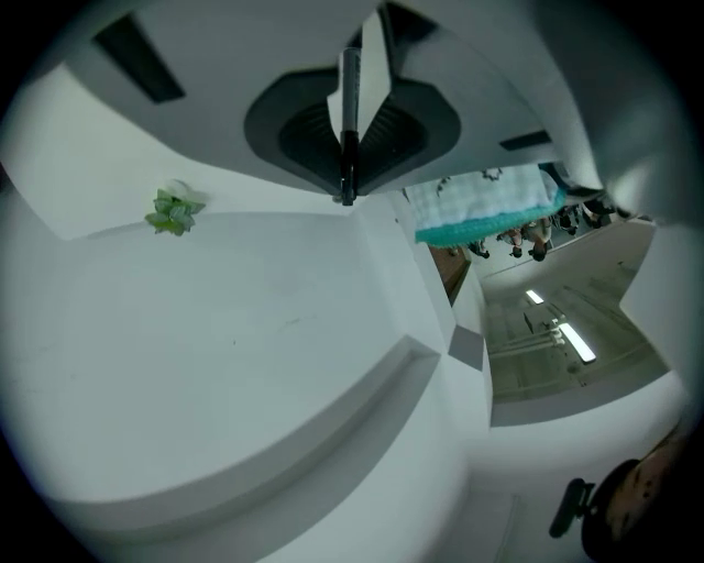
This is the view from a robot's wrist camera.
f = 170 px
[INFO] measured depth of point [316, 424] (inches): 15.6
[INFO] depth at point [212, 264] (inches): 14.5
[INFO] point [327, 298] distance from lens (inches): 23.4
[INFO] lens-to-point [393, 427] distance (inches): 16.9
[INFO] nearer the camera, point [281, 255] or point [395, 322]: point [281, 255]
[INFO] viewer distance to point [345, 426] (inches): 17.8
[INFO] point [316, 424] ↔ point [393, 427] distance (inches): 9.8
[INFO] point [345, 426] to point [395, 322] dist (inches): 20.8
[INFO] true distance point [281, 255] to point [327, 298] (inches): 8.7
